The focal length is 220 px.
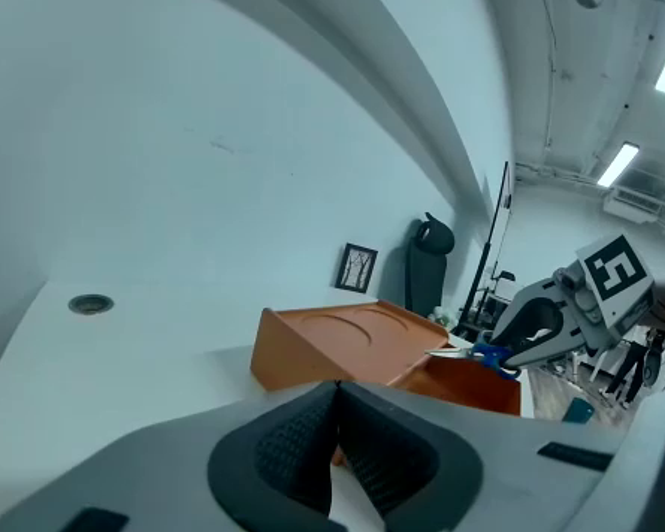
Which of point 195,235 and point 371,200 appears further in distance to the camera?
point 371,200

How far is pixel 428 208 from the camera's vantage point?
1.185 m

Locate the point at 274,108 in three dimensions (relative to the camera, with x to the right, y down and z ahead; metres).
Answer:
(-0.131, -0.357, 0.446)

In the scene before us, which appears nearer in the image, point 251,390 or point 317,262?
point 251,390

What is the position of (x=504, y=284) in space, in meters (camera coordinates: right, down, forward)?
(2.524, 0.260, 2.839)

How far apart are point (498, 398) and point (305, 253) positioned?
0.557m

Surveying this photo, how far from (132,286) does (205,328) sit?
7.64 inches

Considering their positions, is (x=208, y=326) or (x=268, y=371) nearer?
(x=268, y=371)

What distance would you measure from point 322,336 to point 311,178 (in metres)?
0.468

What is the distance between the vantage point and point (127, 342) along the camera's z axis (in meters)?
0.215

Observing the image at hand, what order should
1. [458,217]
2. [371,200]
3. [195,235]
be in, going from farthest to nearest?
1. [458,217]
2. [371,200]
3. [195,235]

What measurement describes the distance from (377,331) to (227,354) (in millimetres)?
200

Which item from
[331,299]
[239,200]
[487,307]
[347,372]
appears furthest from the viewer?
[487,307]

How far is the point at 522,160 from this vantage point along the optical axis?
10.754ft

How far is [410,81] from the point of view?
621 millimetres

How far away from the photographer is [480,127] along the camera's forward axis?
1.084 metres

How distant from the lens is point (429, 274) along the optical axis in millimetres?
1123

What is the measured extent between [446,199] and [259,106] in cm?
130.5

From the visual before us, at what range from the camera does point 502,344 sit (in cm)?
23.7

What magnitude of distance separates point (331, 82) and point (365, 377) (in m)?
0.687

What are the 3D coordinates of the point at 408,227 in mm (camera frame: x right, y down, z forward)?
(377, -191, 1079)

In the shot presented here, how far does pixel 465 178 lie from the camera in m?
1.291

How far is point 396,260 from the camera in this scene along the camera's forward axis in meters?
1.087
